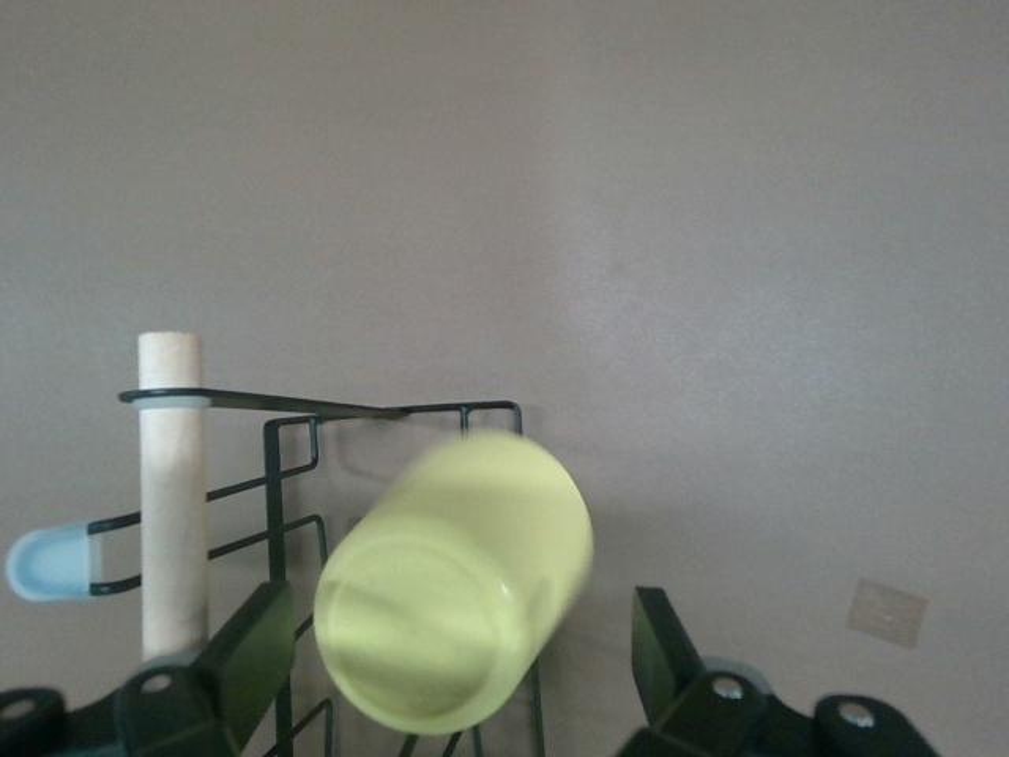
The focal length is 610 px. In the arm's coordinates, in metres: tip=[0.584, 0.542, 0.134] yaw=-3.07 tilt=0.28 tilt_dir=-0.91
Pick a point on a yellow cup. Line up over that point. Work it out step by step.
Yellow cup: at (446, 590)
Where the gripper would land: (468, 603)
Error right in the image ≈ 0.004 m
Error up in the image ≈ 0.012 m
Image right, in the arm's axes = (cos(yaw), sin(yaw)) = (cos(-3.07), sin(-3.07)) = (-0.997, -0.072)
Image up, in the arm's axes = (-sin(yaw), cos(yaw)) = (0.072, -0.997)
Move = error right · image right + error up · image up = 0.004 · (-0.997, -0.072) + 0.012 · (0.072, -0.997) = (-0.003, -0.012) m
New position = tip + move = (0.584, 0.542) + (-0.003, -0.012) = (0.581, 0.530) m
Length of the move = √((-0.003)² + (-0.012)²) = 0.012 m
Lined up before moving (within 0.02 m)? 0.012 < 0.02, so yes
